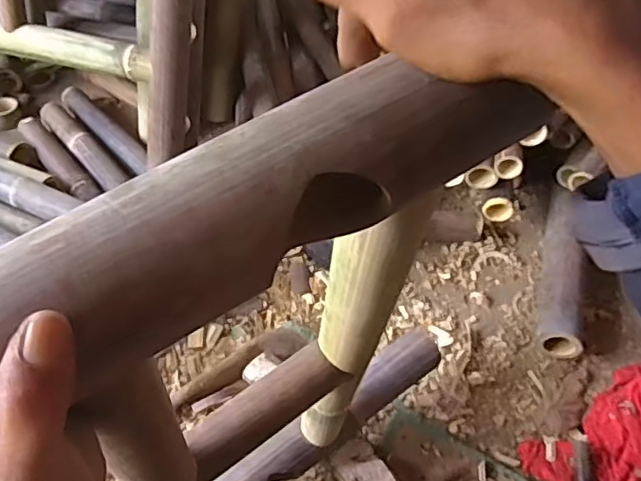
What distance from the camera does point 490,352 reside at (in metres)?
1.12

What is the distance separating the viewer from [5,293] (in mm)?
214

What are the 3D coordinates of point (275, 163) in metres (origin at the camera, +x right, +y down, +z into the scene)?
(-0.020, -0.032, 0.262)

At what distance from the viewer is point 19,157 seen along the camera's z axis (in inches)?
49.22

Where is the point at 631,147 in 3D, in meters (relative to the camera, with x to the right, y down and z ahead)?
(0.129, -0.038, 0.279)

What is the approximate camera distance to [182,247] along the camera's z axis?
0.785ft

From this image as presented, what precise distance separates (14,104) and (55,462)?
4.559 ft

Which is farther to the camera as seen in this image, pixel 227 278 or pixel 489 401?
pixel 489 401

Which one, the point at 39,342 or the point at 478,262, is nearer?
the point at 39,342

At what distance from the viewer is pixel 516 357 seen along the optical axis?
111.6 cm

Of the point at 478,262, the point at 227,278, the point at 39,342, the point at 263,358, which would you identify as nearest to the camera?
the point at 39,342

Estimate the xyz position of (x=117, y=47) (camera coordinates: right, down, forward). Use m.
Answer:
(-0.375, -0.352, 1.105)

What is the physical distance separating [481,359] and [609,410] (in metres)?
0.21

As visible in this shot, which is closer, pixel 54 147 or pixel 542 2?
pixel 542 2

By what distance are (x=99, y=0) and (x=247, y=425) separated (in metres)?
1.10

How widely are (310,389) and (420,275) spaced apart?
643 mm

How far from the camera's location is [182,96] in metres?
1.15

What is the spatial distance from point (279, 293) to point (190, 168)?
0.89m

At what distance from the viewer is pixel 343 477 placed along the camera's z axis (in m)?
0.90

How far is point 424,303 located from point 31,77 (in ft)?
3.59

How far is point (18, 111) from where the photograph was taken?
4.568 ft

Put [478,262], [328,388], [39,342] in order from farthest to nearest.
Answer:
[478,262] > [328,388] > [39,342]

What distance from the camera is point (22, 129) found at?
1327 millimetres
